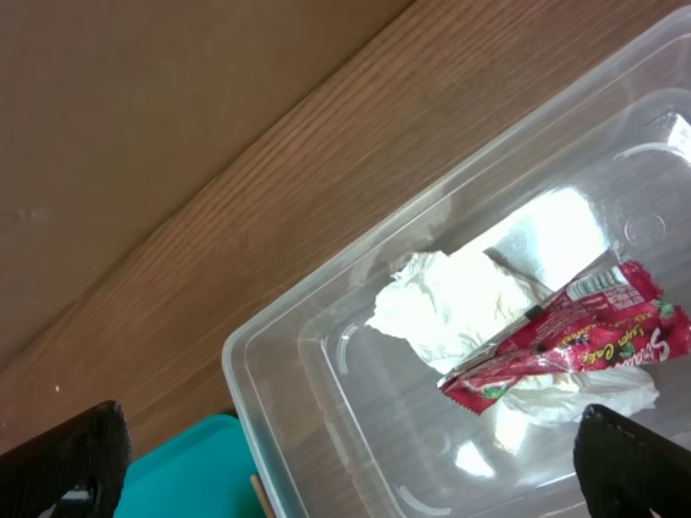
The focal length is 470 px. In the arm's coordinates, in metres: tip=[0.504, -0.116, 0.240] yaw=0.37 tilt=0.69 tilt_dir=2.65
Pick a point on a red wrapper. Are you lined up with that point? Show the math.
Red wrapper: pixel (608, 324)
Spot straight below the gripper: (509, 342)
Gap right in the image ≈ 0.049 m
Gap up in the image ≈ 0.011 m
Image right, in the arm's axes = (cos(yaw), sin(yaw)) = (cos(0.37), sin(0.37)) = (0.932, 0.362)
Image up, in the arm's axes = (-sin(yaw), cos(yaw)) = (-0.362, 0.932)
Move = gap right × image right + gap up × image up = 0.049 × (0.932, 0.362) + 0.011 × (-0.362, 0.932) = (0.042, 0.028) m
Target = tip + move = (0.504, -0.116) + (0.042, 0.028) = (0.546, -0.088) m
Distance to move = √(0.042² + 0.028²) = 0.050 m
Lined up (within 0.02 m)? 0.050 ≥ 0.02, so no
